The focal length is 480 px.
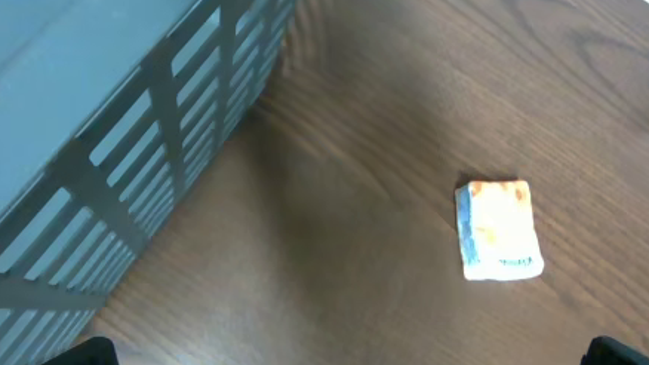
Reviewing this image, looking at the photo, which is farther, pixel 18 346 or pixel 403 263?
pixel 403 263

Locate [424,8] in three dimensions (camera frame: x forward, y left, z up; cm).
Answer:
(44.3, -9.2, 16.0)

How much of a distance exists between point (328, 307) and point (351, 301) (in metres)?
0.018

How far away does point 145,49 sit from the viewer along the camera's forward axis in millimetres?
131

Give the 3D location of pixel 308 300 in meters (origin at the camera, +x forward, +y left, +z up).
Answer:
(0.346, 0.011, -0.085)

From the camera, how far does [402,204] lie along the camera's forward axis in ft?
1.250

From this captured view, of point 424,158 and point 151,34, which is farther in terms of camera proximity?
point 424,158

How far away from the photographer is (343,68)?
1.338ft

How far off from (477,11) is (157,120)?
1.224ft

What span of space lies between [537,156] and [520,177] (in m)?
0.028

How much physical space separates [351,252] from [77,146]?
0.257 m

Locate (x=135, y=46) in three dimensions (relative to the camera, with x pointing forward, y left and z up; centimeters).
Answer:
(13.1, 5.0, 3.6)

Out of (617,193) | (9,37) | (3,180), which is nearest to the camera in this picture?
(3,180)

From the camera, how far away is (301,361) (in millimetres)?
332

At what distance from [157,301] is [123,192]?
0.161m

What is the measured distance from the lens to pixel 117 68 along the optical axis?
0.421 ft

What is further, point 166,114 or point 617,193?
point 617,193

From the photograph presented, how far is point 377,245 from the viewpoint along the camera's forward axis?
1.204 feet

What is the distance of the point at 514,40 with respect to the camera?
0.451 meters

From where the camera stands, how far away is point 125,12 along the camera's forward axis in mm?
132

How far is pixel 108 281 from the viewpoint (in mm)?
283

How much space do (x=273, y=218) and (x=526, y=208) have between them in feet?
0.642

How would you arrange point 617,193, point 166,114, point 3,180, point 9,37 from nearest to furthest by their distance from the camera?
point 3,180
point 166,114
point 9,37
point 617,193
